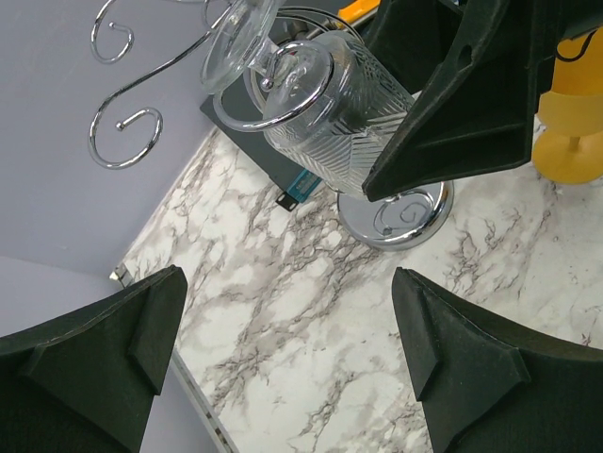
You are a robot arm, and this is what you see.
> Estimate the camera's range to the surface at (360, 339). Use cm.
44.4
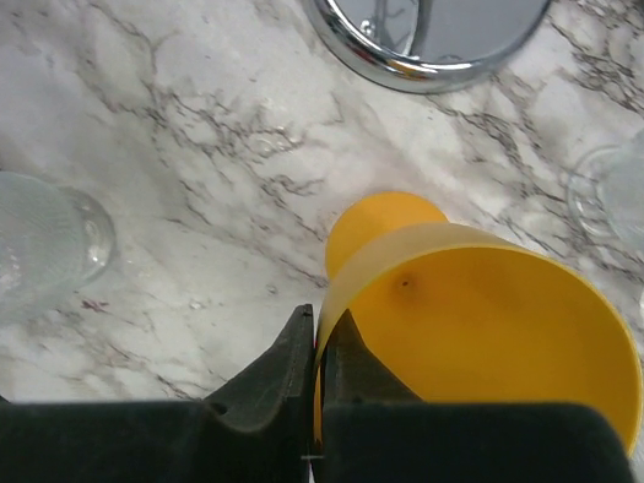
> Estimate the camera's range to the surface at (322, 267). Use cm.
28.2
